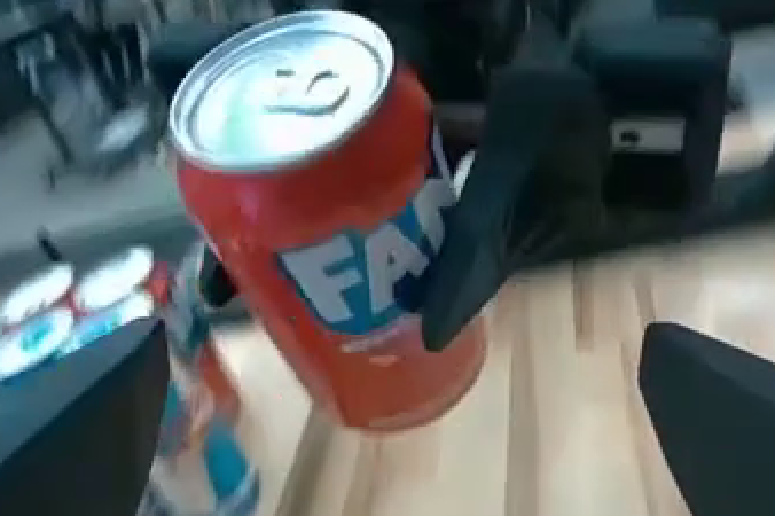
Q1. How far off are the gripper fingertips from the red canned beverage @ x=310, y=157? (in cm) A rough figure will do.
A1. 6

